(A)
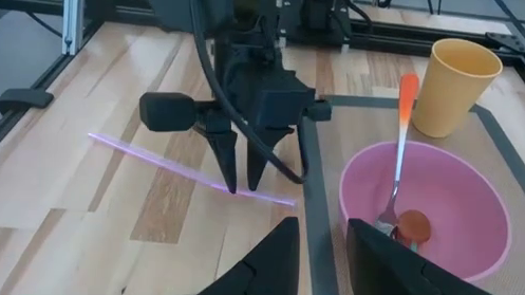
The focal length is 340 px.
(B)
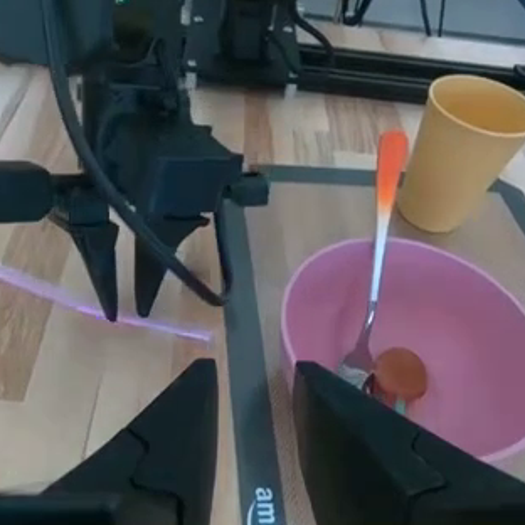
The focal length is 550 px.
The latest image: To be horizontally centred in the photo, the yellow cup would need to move left.
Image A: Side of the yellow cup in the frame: right.
